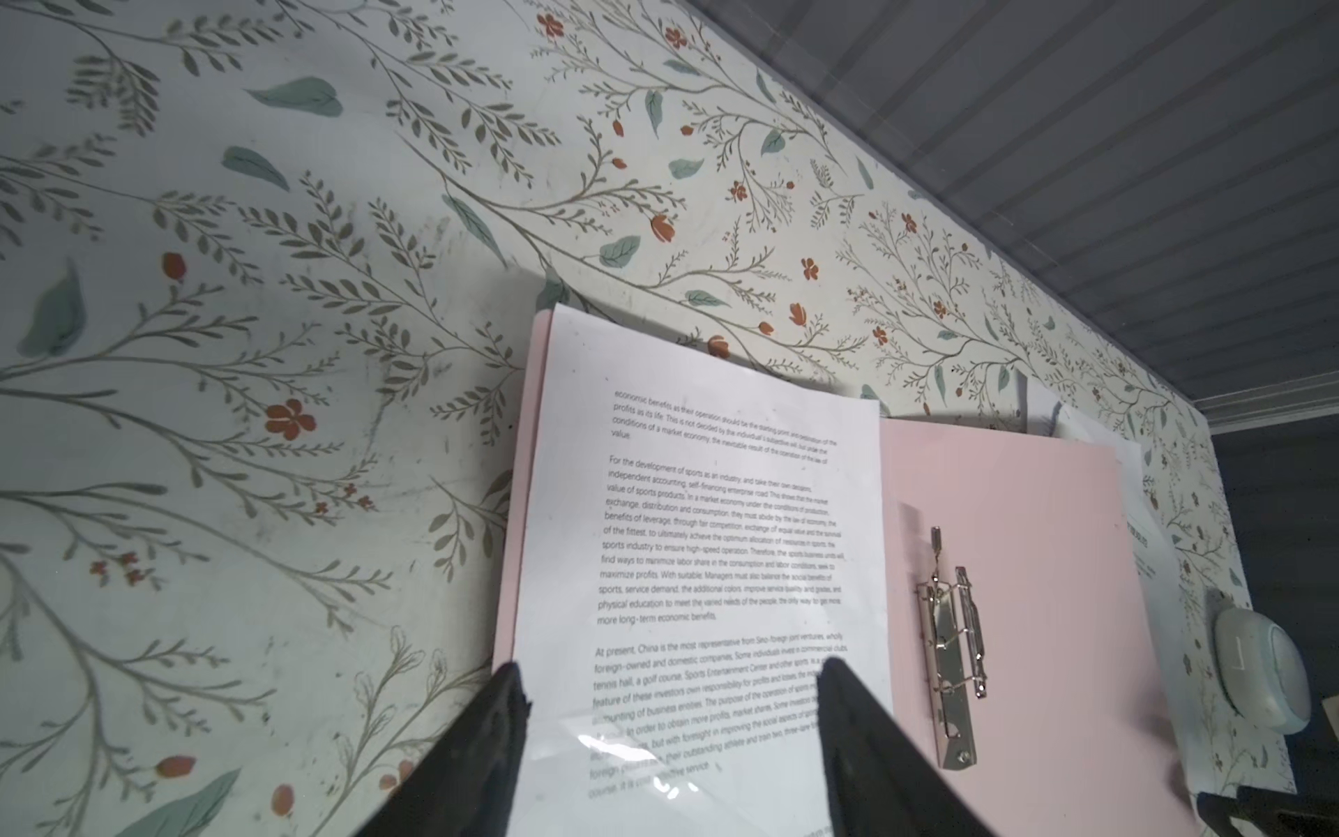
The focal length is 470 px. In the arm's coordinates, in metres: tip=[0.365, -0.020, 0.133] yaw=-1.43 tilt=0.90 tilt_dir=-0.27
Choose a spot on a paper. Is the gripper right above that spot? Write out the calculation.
Paper: at (704, 553)
Going straight down, the gripper lands at: (547, 645)
Gap right in the image ≈ 0.068 m
Gap up in the image ≈ 0.034 m
Image right, in the arm's axes = (cos(yaw), sin(yaw)) = (cos(-1.43), sin(-1.43)) = (0.140, -0.990)
Image up, in the arm's axes = (-sin(yaw), cos(yaw)) = (0.990, 0.140)
Move = gap right · image right + gap up · image up = 0.068 · (0.140, -0.990) + 0.034 · (0.990, 0.140) = (0.043, -0.063) m
Target = tip + move = (0.365, -0.020) + (0.043, -0.063) = (0.408, -0.083) m
Distance to move = √(0.043² + (-0.063)²) = 0.076 m
Lined up (within 0.02 m)? 0.076 ≥ 0.02, so no
